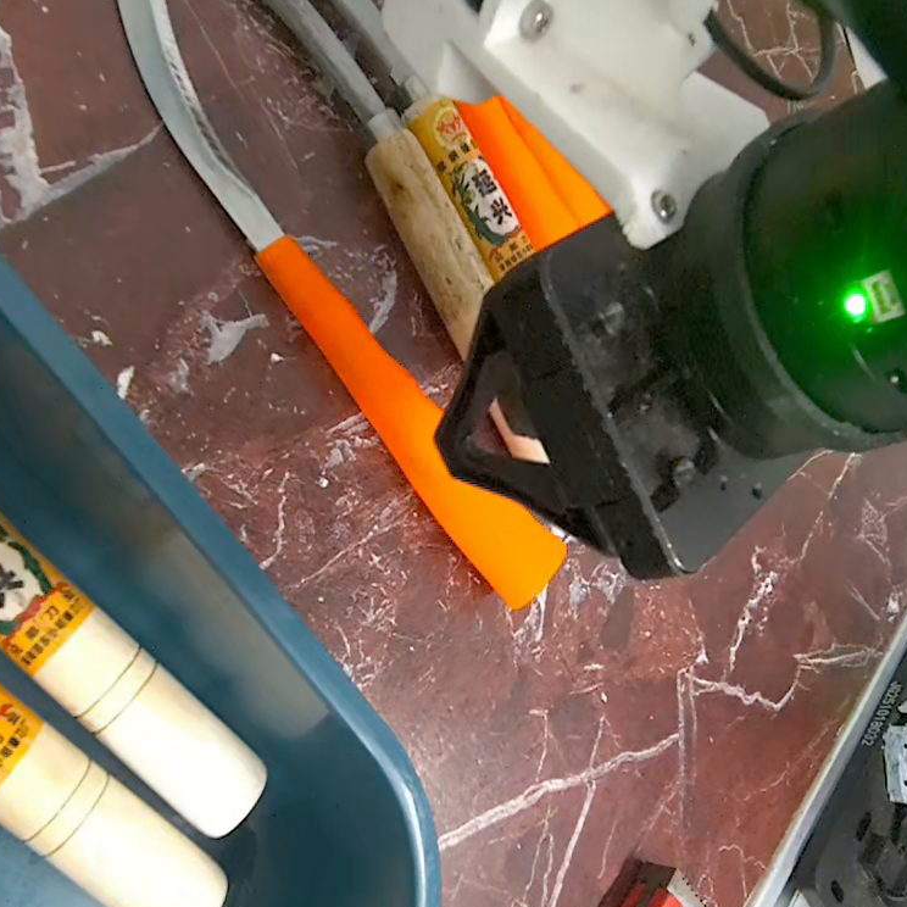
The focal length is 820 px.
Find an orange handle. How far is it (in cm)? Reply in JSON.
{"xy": [516, 552], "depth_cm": 29.5}
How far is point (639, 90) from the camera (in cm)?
17.1
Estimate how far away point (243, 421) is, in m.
0.27
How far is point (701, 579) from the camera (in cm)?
36.9
